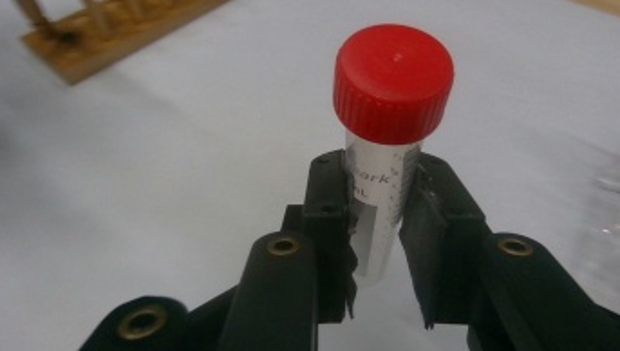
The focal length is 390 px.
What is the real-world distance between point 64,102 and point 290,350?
32.1 cm

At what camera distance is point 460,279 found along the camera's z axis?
0.076 m

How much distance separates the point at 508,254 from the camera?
2.64 inches

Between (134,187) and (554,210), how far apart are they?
262 mm

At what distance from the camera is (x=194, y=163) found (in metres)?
0.265

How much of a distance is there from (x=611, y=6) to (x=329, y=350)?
456 millimetres

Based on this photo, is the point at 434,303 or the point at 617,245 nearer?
the point at 434,303

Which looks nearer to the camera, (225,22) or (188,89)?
(188,89)

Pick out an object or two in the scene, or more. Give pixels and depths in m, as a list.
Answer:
- red-capped tube (387, 145): 0.072 m

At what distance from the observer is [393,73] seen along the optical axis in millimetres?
65

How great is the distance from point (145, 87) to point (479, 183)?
25.6cm

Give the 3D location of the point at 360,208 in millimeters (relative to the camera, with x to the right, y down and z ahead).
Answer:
(12, 8, 91)

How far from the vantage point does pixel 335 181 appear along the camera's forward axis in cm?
8.7

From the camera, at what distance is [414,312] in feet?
0.660

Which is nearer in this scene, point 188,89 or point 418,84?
point 418,84

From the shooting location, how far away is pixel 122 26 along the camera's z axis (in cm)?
33.4

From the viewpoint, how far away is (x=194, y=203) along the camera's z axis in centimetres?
24.6

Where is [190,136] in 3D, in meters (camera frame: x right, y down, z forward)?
(-0.083, -0.027, 0.279)
